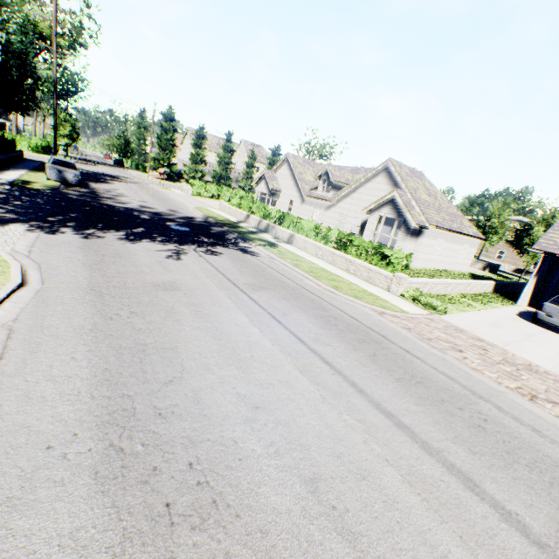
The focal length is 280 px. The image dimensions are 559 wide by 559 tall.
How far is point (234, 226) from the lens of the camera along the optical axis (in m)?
19.6

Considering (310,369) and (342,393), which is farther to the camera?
(310,369)

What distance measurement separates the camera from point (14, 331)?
4.51 metres

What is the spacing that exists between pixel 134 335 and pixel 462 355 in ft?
27.1

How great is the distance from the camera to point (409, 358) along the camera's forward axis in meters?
6.89

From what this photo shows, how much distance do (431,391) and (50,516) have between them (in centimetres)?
609

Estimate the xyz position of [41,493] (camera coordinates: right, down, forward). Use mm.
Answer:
(-2177, 1961, 2557)

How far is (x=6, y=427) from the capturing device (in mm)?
3041

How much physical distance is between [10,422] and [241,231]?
16.1 m

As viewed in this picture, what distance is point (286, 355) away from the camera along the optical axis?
227 inches

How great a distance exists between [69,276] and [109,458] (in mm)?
5460

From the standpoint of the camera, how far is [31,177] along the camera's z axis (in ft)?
61.9

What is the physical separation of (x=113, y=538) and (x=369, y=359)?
5.32 m

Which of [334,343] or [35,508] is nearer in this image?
[35,508]

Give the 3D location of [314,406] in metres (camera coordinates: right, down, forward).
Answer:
(0.57, 2.05, 4.52)

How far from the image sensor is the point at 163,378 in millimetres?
4305

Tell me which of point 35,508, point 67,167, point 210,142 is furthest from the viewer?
point 210,142

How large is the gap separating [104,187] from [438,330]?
26647mm

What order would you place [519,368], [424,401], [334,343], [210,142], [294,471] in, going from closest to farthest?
[294,471] → [424,401] → [334,343] → [519,368] → [210,142]

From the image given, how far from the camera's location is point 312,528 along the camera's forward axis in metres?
2.82

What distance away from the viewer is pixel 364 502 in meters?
3.21

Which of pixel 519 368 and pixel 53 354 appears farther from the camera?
pixel 519 368

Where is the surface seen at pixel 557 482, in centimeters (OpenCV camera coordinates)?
(418, 305, 420)
